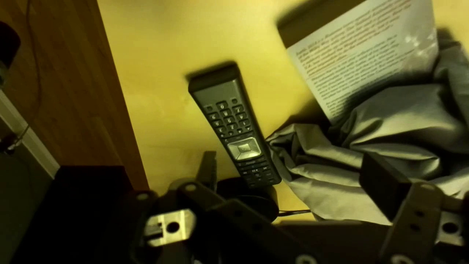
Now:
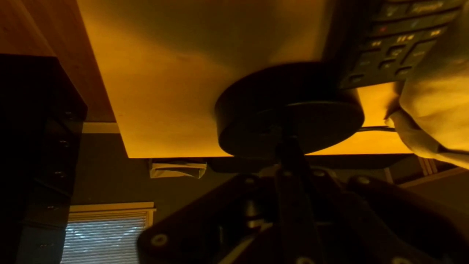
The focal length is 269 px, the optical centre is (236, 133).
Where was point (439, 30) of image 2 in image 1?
[265, 167]
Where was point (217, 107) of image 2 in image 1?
hidden
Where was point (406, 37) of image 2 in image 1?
[255, 170]
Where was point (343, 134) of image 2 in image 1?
[270, 212]
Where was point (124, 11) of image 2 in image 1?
[158, 166]
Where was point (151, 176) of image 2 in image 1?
out of view
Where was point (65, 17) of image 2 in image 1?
[133, 137]
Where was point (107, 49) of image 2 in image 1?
[152, 177]
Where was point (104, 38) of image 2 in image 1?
[151, 174]
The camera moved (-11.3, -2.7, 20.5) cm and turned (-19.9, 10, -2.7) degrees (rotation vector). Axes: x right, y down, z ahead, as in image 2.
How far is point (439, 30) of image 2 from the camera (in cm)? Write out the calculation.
Match in image 1: (265, 167)
Lens distortion: small
Corrected for the turn = (265, 167) rotated by (19.9, -10, 2.7) degrees = (218, 72)
Shift in x = 218 - 439 = -221 px
Pixels from centre = 218 - 236 = -18 px
Depth = (focal length * move right - pixels from centre * move ahead) / shift = (269 * (-11.3) - (-18) * 20.5) / (-221) = (-3039.7 - (-369)) / (-221) = -2670.7 / (-221) = 12.1 cm
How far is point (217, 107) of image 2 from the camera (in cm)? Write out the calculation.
Match in image 1: hidden, so can't triangulate
Estimated depth ≈ 20.9 cm
